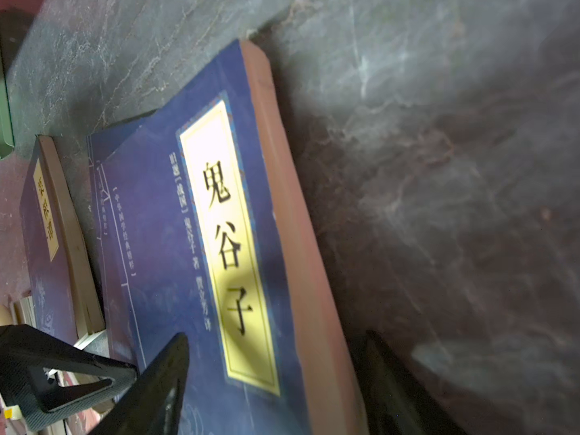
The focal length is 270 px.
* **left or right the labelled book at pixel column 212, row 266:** left
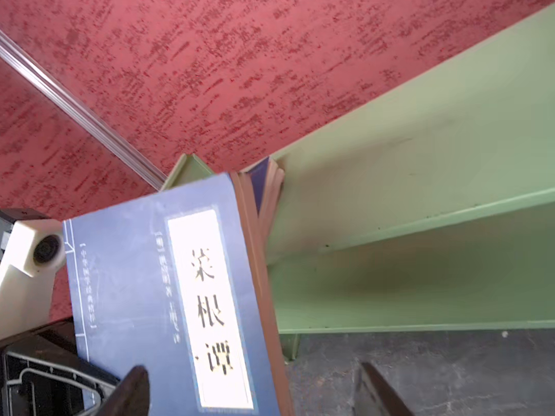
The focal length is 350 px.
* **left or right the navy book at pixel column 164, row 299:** left
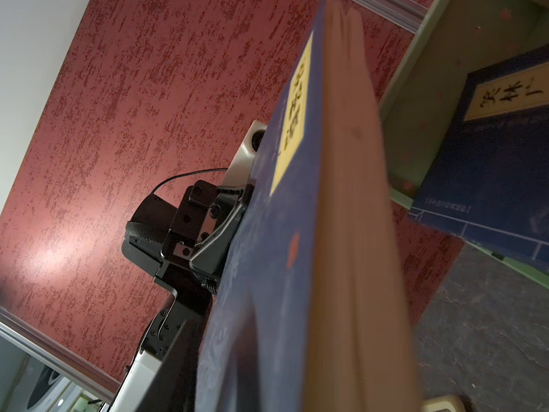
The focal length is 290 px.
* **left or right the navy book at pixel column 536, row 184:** right
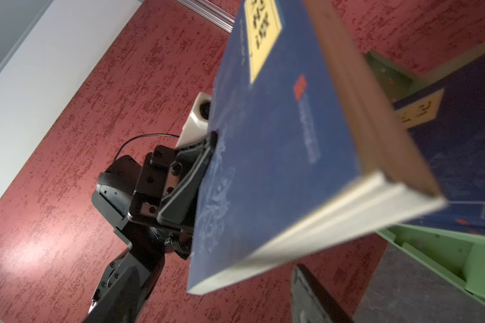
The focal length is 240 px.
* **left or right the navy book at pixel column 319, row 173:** right
